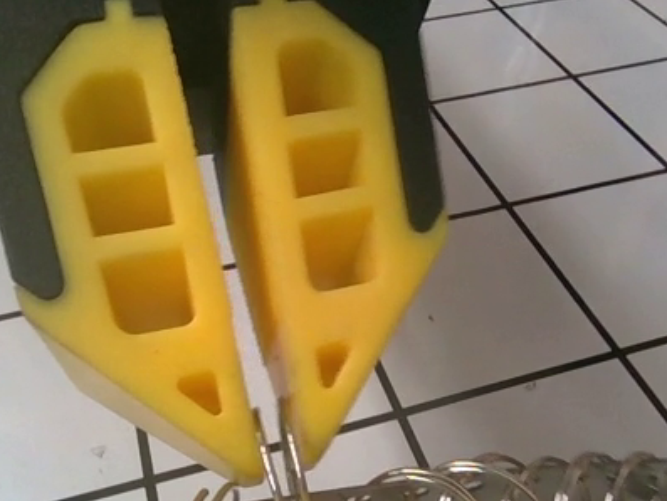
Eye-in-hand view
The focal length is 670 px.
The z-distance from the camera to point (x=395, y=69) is 9.9 cm.
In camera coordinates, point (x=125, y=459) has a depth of 24.3 cm.
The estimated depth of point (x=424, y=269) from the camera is 9.7 cm.
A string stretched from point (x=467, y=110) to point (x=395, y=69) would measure 33.2 cm.
